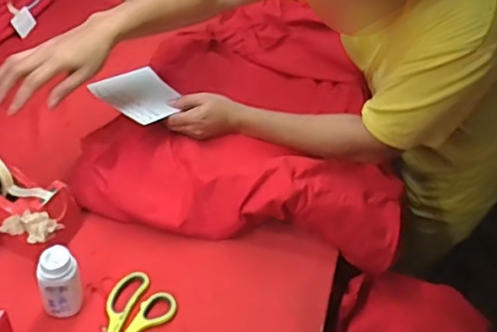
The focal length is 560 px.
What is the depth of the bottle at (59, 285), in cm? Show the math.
Endpoints: (51, 245), (67, 317)
True size ≈ 8.6 cm
Size in the image = sqrt((67 - 51)^2 + (317 - 245)^2) = 74 px
Distance = focal length * true size / size in the image = 560 * 8.6 / 74 = 65.1 cm
